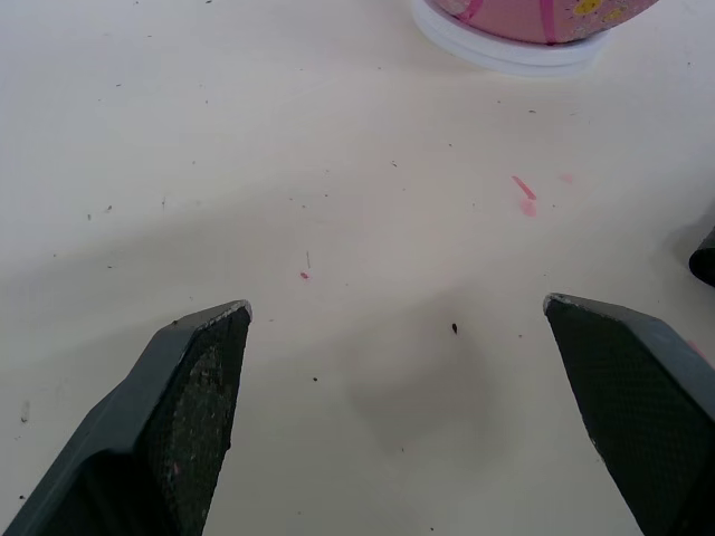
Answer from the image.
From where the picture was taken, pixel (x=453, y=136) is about 7 in away.
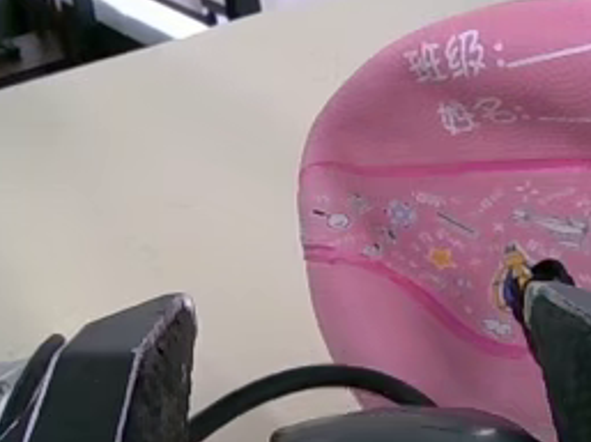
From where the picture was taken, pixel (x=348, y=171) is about 12 in away.
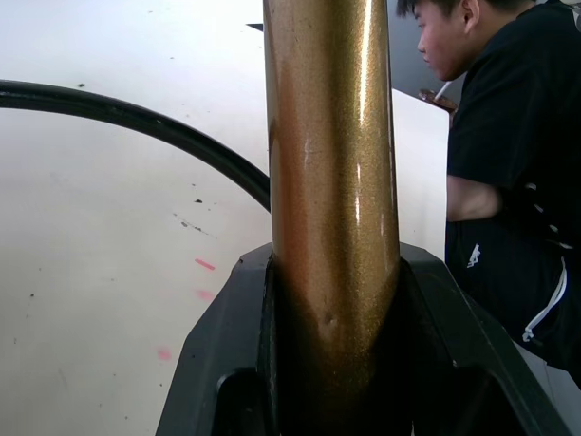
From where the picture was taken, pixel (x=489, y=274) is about 27 in away.
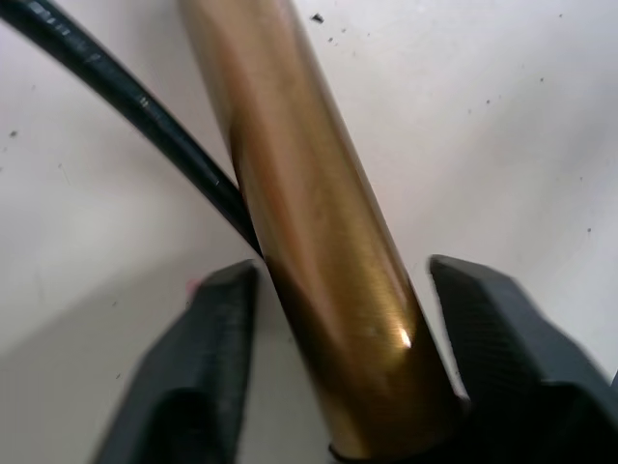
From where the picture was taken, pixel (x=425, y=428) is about 3 in away.
